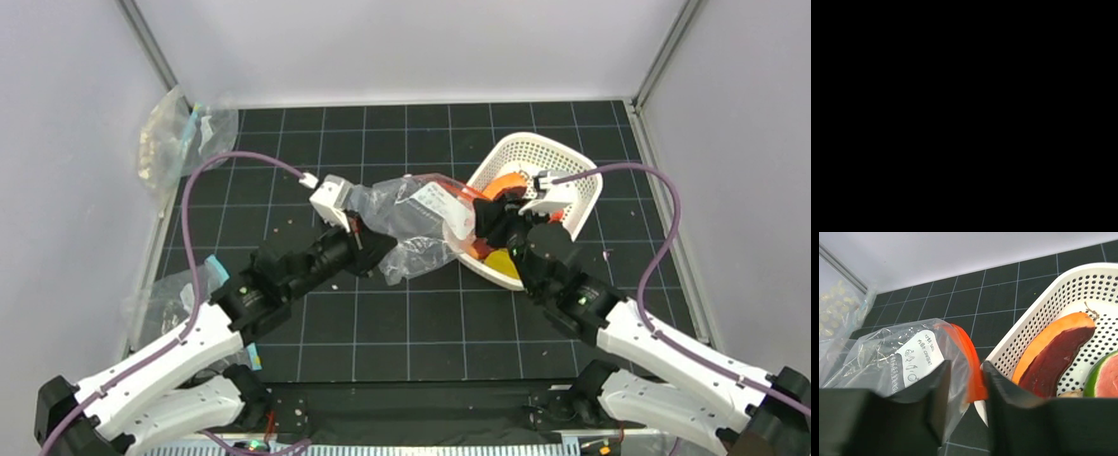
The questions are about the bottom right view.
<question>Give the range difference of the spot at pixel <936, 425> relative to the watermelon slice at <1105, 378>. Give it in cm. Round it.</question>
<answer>Something like -18 centimetres.</answer>
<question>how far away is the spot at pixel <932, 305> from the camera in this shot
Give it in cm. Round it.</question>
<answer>Estimated at 61 centimetres.</answer>
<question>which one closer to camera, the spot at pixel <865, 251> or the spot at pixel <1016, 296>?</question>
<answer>Should be the spot at pixel <1016, 296>.</answer>
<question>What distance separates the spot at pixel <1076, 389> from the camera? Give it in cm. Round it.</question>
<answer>That's 31 centimetres.</answer>
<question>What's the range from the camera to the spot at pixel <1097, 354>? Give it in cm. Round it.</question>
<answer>Depth: 33 centimetres.</answer>
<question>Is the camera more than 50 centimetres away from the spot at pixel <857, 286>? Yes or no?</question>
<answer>Yes</answer>
